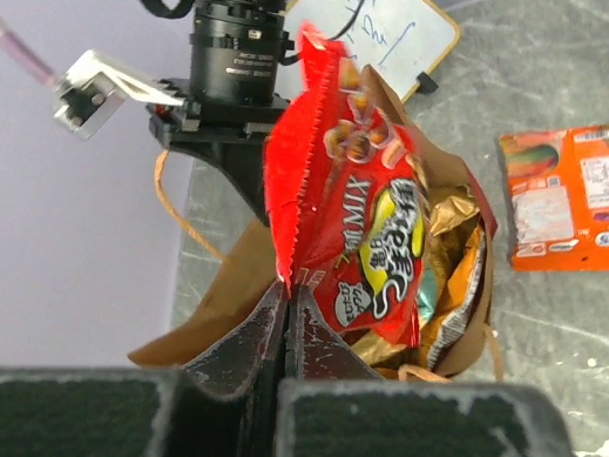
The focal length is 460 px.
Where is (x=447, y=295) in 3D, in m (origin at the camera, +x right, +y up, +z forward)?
(0.126, -0.059, 0.400)

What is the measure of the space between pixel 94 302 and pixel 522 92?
0.635 metres

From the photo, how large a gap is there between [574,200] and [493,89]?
0.200m

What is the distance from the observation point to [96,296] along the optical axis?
63.4 centimetres

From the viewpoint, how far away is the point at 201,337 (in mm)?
385

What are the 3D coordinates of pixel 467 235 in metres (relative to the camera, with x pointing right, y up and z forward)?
(0.142, -0.006, 0.398)

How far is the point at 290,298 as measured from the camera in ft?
0.418

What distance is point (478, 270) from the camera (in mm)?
387

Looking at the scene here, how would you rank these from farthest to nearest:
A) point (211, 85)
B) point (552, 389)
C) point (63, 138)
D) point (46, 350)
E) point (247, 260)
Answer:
point (63, 138), point (46, 350), point (552, 389), point (247, 260), point (211, 85)

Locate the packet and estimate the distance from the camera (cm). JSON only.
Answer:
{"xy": [349, 221], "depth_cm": 15.8}

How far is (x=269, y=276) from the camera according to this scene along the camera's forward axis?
394mm

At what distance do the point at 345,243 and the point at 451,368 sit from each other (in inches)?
11.15

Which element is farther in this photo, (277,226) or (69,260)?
(69,260)

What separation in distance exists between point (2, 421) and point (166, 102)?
0.273 metres

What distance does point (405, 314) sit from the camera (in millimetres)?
176

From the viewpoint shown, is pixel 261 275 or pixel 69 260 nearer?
pixel 261 275

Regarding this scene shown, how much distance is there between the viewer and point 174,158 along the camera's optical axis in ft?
2.658

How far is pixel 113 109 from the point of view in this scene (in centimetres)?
27.6
